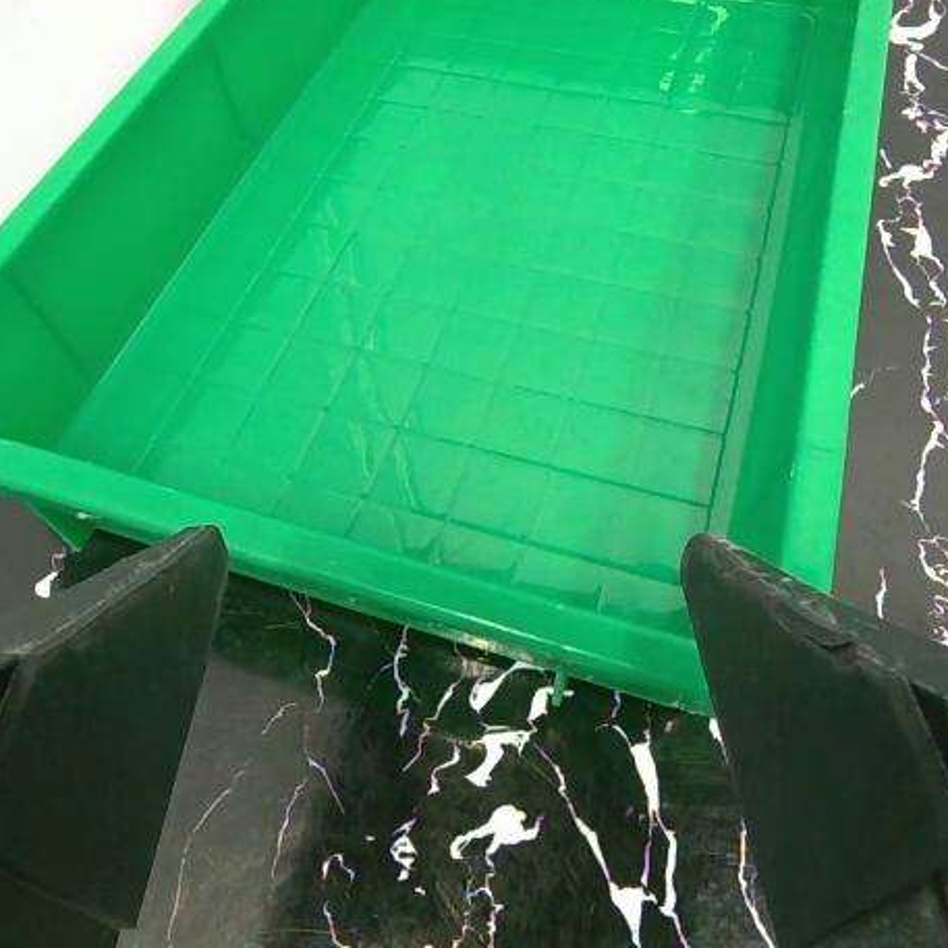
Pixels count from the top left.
### how far in front of the tool tip is the green tray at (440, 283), along the approach
Roughly is fine.
~163 mm.

### What's the lateral misalignment of the green tray relative to the jaws? Roughly is fine.
Left 8 mm.

